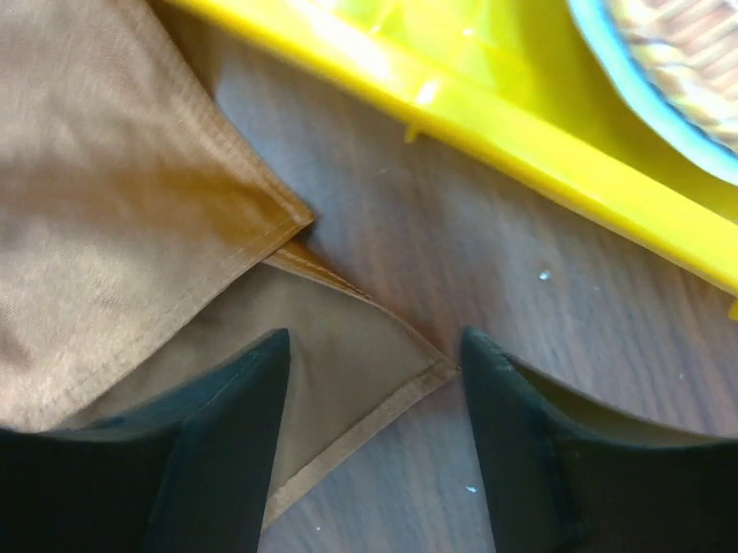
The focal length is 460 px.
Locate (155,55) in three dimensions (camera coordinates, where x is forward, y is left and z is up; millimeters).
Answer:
(156, 78, 79)

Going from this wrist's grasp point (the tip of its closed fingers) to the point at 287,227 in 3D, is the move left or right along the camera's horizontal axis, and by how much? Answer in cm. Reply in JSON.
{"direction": "left", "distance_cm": 3.1}

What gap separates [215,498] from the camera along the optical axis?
79mm

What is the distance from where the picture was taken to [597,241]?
0.162m

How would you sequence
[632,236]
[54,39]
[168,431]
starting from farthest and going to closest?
[54,39] > [632,236] > [168,431]

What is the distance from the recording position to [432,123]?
10.1 centimetres

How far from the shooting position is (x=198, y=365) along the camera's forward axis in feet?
0.551

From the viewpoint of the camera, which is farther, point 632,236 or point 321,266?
point 321,266

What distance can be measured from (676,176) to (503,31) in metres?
0.078

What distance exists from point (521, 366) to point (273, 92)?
122 mm

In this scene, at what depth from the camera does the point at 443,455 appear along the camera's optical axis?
17.1 centimetres

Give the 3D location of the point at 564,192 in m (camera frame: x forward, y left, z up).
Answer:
(0.100, -0.041, 0.020)

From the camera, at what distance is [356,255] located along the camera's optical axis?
0.163m

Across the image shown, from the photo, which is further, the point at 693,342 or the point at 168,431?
the point at 693,342

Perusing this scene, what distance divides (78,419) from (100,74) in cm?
12.7

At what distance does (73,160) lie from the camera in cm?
16.1

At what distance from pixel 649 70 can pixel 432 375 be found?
114mm

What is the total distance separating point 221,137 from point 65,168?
0.191 ft

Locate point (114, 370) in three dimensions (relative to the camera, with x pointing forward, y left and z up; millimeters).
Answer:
(168, 98, -32)

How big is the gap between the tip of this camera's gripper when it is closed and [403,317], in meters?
0.020

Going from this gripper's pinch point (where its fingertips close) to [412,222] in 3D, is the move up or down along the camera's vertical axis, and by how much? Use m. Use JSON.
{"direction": "up", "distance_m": 0.039}

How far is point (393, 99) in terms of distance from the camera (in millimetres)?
99

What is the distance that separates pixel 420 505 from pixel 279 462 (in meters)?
0.056

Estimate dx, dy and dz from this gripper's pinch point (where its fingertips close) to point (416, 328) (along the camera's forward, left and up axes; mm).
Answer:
(16, -15, 1)

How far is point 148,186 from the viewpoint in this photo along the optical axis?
0.161 m

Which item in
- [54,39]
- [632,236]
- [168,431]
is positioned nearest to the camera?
[168,431]
